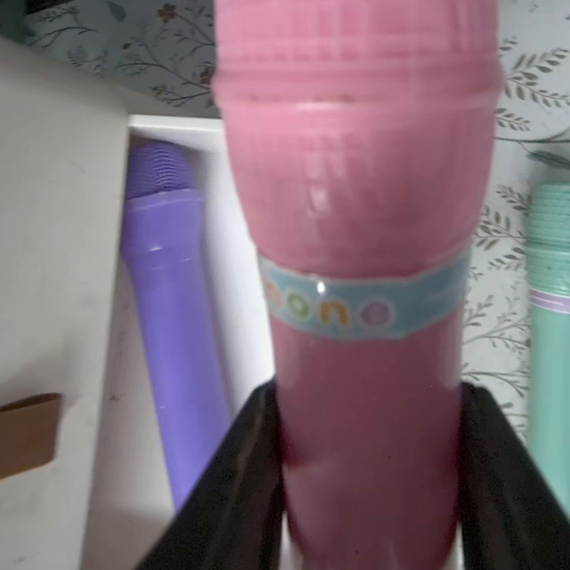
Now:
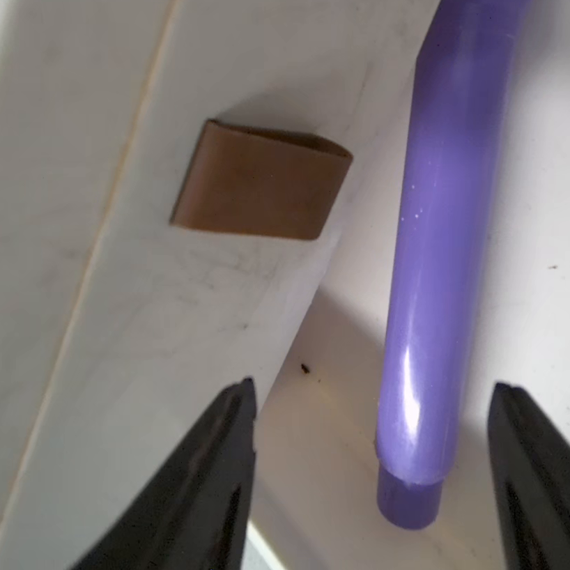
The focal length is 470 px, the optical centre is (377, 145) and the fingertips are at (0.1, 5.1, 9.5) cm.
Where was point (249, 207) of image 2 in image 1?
out of view
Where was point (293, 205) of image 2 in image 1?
[22, 446]
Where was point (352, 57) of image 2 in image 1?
[52, 334]
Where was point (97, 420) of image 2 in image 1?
out of view
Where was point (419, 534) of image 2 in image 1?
out of view
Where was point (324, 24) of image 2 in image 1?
[16, 332]
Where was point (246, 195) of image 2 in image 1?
out of view
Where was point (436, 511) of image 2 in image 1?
out of view
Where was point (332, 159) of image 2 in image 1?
[45, 405]
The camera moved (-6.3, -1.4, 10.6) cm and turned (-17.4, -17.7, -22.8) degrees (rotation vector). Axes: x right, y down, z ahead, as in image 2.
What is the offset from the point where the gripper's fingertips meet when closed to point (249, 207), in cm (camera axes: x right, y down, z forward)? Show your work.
Same point in image 1: out of view, so can't triangulate
Estimated depth: about 9.1 cm
Right of the camera = (x - centre x) * depth / focal length = (249 - 377) * 9.1 / 470 = -2.5 cm
Down from the camera = (y - centre y) * depth / focal length = (207 - 145) * 9.1 / 470 = 1.2 cm
From the fingertips = (right, down, depth) - fingertips = (-2.5, 1.2, 9.1) - (0.1, 5.1, 9.5) = (-2.6, -3.9, -0.4) cm
Would closing now pinch that exact spot? no
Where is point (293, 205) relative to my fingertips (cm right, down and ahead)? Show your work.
Same point in image 1: (22, 446)
Lens distortion: small
With the camera's turn undone = (22, 446) rotated by (17.4, 17.7, 22.8) degrees = (189, 151)
Parallax in x = 189 - 293 = -104 px
Pixels from centre = 189 - 377 = -188 px
Depth = (focal length * move right - pixels from centre * move ahead) / parallax = (470 * (-6.3) - (-188) * 10.6) / (-104) = (-2961 - (-1992.8)) / (-104) = -968.2 / (-104) = 9.3 cm
Right of the camera = (x - centre x) * depth / focal length = (293 - 377) * 9.3 / 470 = -1.7 cm
Down from the camera = (y - centre y) * depth / focal length = (205 - 145) * 9.3 / 470 = 1.2 cm
From the fingertips = (right, down, depth) - fingertips = (-1.7, 1.2, 9.3) - (0.1, 5.1, 9.5) = (-1.8, -3.9, -0.2) cm
Would closing now pinch that exact spot? no
